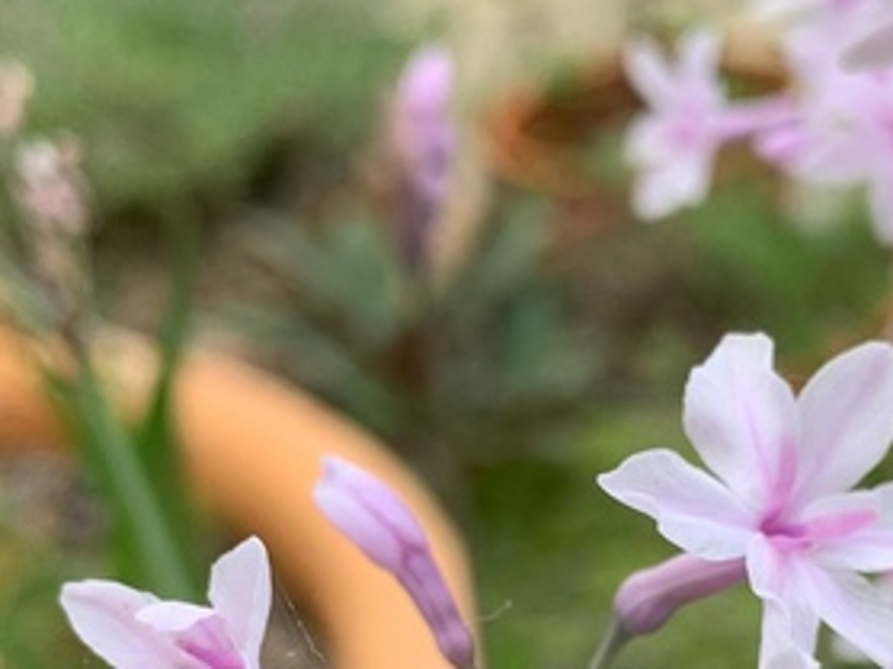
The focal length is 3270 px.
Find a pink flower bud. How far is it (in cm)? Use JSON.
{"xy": [395, 548], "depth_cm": 27.4}
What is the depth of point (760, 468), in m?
0.255
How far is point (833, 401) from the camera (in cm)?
25.6
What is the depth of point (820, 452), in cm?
25.6
